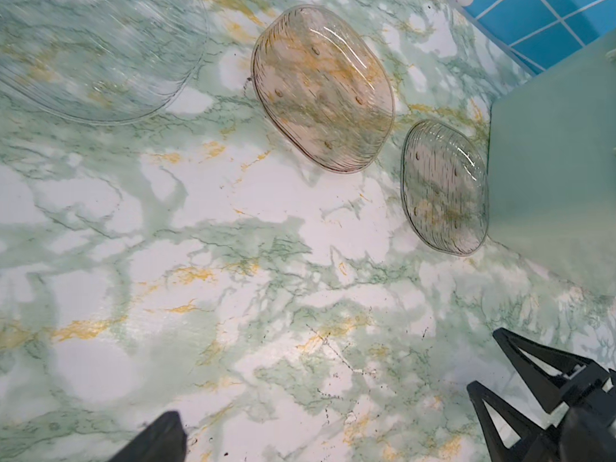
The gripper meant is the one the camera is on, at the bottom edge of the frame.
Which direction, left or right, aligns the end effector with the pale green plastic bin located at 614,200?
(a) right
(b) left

(a)

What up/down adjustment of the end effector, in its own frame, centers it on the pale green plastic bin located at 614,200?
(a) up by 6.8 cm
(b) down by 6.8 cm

(b)

